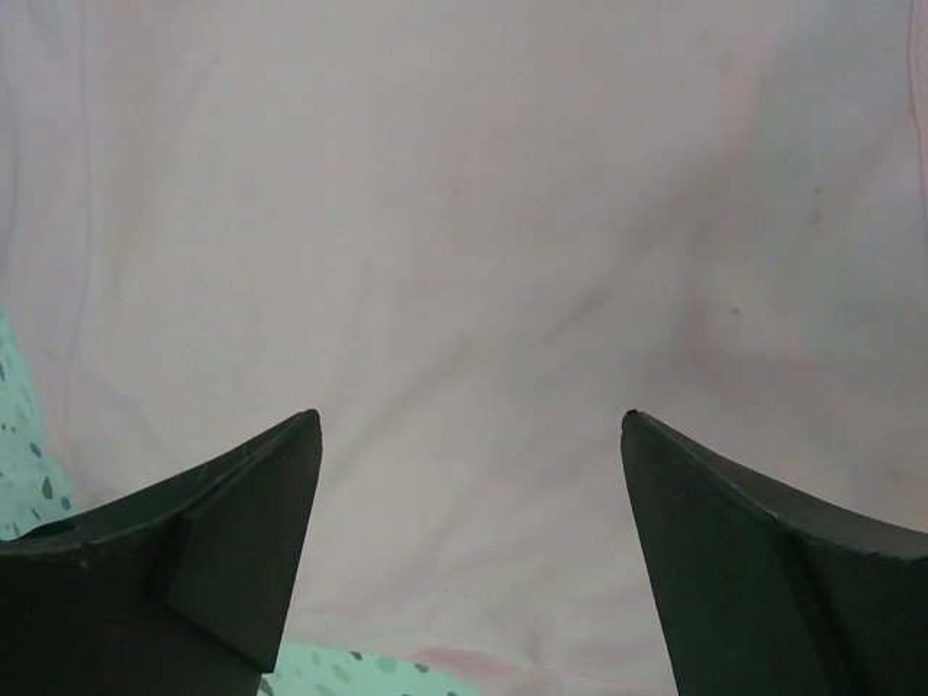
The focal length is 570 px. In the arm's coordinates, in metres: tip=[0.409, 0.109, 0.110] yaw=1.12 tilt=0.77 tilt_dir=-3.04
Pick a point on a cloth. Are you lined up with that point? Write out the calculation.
Cloth: at (482, 228)
Spot straight below the gripper: (580, 351)
Offset right in the picture ≈ -0.044 m
Offset up in the picture ≈ 0.049 m
Picture right, in the arm's axes = (cos(yaw), sin(yaw)) = (cos(1.12), sin(1.12)) = (0.436, 0.900)
Picture up, in the arm's axes = (-sin(yaw), cos(yaw)) = (-0.900, 0.436)
Move = offset right × picture right + offset up × picture up = -0.044 × (0.436, 0.900) + 0.049 × (-0.900, 0.436) = (-0.063, -0.018) m
New position = tip + move = (0.409, 0.109) + (-0.063, -0.018) = (0.346, 0.091) m
Distance to move = √((-0.063)² + (-0.018)²) = 0.066 m
Lined up (within 0.02 m)? 0.066 ≥ 0.02, so no
